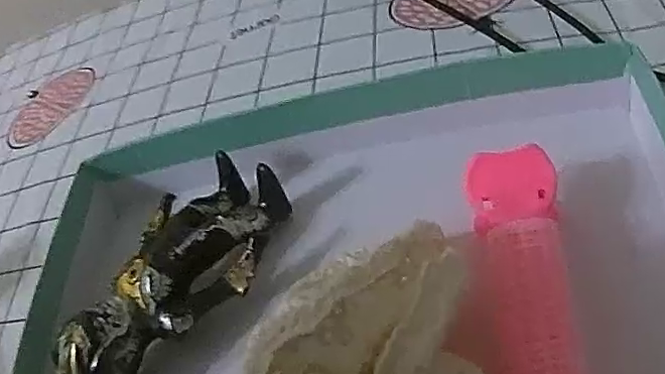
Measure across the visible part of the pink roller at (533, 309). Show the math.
Physical span ≈ 2.1 cm
Endpoints: (492, 316), (570, 304)
Span in the image = √((570 − 492)² + (316 − 304)²) = 79 px
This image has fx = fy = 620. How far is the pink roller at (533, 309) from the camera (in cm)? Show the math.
Distance = focal length × physical span / span in the image = 620 × 2.1 / 79 = 16.5 cm
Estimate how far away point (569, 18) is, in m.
0.271
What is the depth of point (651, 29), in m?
0.264
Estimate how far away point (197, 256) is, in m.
0.198
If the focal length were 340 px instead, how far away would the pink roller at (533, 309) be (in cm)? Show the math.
Distance = focal length × physical span / span in the image = 340 × 2.1 / 79 = 9.0 cm
